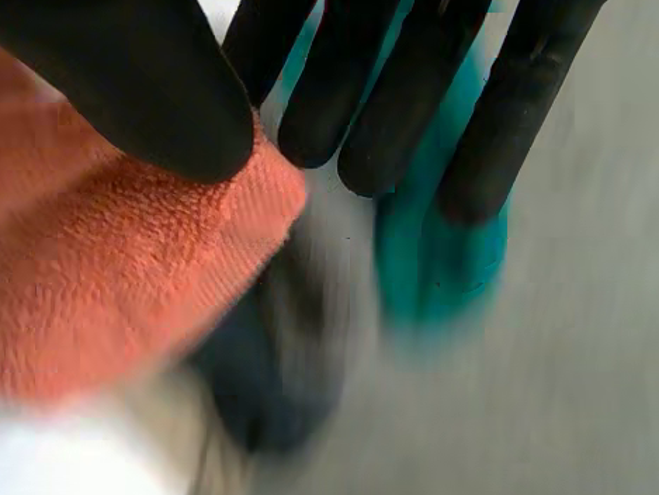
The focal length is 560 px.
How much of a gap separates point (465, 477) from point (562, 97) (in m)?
0.59

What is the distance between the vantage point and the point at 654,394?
0.74m

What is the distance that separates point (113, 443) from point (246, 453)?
0.214 feet

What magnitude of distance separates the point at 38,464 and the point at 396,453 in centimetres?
73.5

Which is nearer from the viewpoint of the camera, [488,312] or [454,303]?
[454,303]

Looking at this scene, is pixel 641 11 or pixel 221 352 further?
pixel 641 11

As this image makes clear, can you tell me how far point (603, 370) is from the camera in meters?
0.74

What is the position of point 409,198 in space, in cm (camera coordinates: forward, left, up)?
(23.0, -3.3, 2.0)

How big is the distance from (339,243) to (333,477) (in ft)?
2.71

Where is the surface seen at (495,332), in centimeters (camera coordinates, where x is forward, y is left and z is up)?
(74.8, -21.7, -11.1)

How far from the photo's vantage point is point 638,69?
561mm

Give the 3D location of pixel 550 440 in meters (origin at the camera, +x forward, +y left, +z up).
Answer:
(0.813, -0.310, -0.271)

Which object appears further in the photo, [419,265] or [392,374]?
[392,374]

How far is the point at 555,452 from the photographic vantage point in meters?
0.82

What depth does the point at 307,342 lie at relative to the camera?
0.25 meters

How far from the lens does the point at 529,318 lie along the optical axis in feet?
2.38

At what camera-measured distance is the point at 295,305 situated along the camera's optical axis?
0.26 m

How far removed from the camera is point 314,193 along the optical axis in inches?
8.74

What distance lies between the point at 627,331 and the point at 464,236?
0.59 meters

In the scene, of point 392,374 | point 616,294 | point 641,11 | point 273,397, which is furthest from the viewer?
point 392,374

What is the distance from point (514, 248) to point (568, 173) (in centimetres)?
10.9

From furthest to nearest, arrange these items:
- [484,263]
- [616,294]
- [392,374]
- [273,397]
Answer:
[392,374]
[616,294]
[273,397]
[484,263]

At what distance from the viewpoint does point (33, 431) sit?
232 mm
